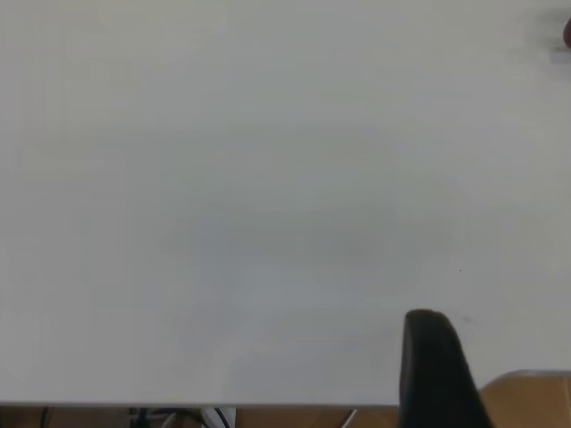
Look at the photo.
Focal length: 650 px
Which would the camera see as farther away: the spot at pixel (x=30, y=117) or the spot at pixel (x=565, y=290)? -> The spot at pixel (x=30, y=117)
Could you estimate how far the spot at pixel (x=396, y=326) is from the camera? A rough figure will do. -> 47cm
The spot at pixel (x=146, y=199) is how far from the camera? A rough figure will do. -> 52cm
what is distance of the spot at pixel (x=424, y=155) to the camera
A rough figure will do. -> 52cm
